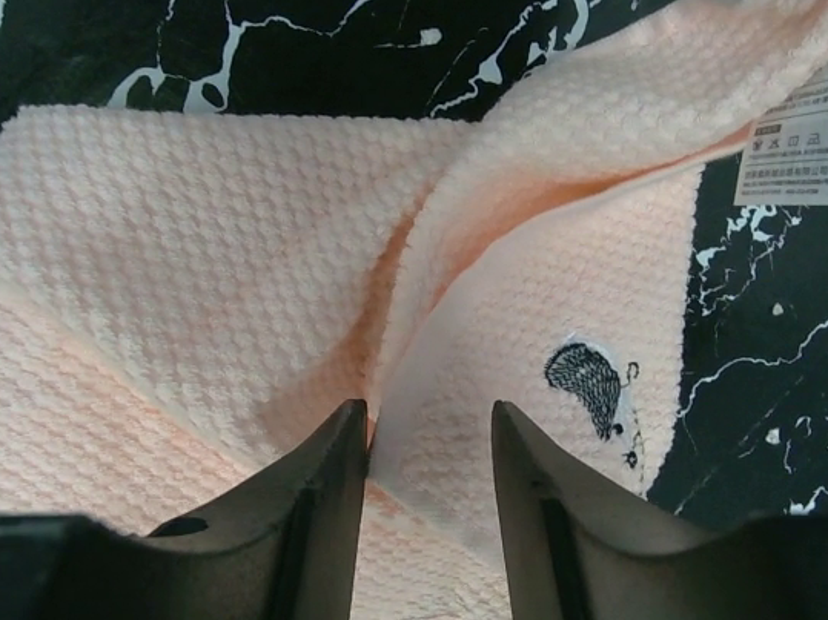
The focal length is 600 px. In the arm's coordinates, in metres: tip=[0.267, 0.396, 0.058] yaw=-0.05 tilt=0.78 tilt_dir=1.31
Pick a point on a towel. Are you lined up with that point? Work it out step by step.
Towel: pixel (171, 289)
Going straight down, the gripper lands at: (418, 405)
Offset right in the picture ≈ -0.061 m
Offset up in the picture ≈ 0.032 m
Picture right, in the arm's axes = (cos(yaw), sin(yaw)) = (cos(-0.05), sin(-0.05)) = (0.999, -0.050)
Picture up, in the arm's axes = (-sin(yaw), cos(yaw)) = (0.050, 0.999)
Move = offset right × picture right + offset up × picture up = -0.061 × (0.999, -0.050) + 0.032 × (0.050, 0.999) = (-0.059, 0.035) m
New position = tip + move = (0.267, 0.396) + (-0.059, 0.035) = (0.208, 0.431) m
Length of the move = √((-0.059)² + 0.035²) = 0.069 m
Lined up (within 0.02 m)? 0.069 ≥ 0.02, so no
